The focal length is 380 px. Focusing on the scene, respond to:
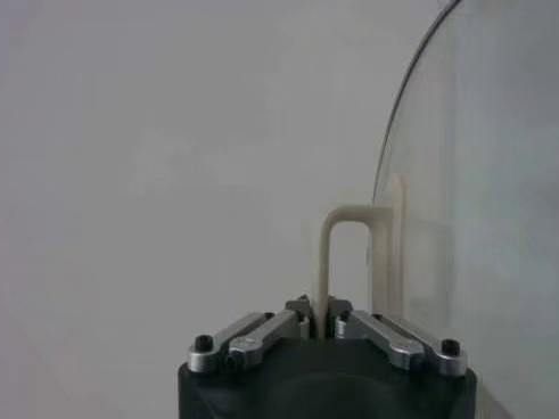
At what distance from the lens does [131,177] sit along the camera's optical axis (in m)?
0.576

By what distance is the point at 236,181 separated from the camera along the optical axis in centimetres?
56.4

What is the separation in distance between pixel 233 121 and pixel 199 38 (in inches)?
5.04

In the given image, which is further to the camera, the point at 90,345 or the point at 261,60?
the point at 90,345

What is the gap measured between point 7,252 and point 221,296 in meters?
0.340

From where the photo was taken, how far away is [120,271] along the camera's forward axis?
592mm

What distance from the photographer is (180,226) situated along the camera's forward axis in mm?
578

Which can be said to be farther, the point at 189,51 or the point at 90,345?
the point at 90,345

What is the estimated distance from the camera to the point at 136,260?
589 mm

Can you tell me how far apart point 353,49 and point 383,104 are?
8.9 centimetres

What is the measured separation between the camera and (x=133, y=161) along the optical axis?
0.573 m

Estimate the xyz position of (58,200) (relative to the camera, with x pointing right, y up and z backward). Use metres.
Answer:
(-0.334, 0.013, -0.586)

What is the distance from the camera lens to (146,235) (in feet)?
1.914

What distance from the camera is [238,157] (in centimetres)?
56.0

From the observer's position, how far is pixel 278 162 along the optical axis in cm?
55.6

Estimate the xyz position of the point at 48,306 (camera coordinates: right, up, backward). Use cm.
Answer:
(-36.1, -15.3, -60.4)

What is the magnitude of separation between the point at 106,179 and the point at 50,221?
0.110 metres

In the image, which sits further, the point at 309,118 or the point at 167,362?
the point at 167,362

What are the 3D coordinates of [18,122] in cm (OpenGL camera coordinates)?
(-38.8, 13.0, -58.0)

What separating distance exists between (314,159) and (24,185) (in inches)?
17.39

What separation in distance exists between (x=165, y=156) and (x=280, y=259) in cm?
23.0
